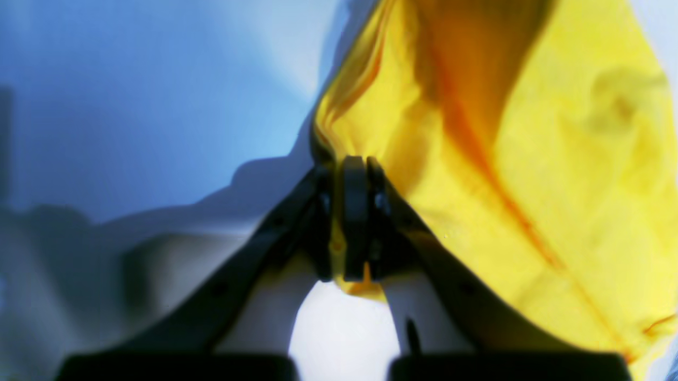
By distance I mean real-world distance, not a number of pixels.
(1) how far point (x=292, y=231) from point (x=419, y=22)
Solution: 11.9 cm.
(2) Point (x=383, y=145) or point (x=292, y=231), which one's closer?
Solution: Point (x=292, y=231).
(3) Would point (x=661, y=61) be more than 10 cm from the camera in this shot?
Solution: Yes.
(4) What distance separates point (x=468, y=190) from point (x=383, y=145)?
Solution: 5.9 cm.
(5) Let me know the depth of point (x=192, y=311).
Solution: 5.7 cm.
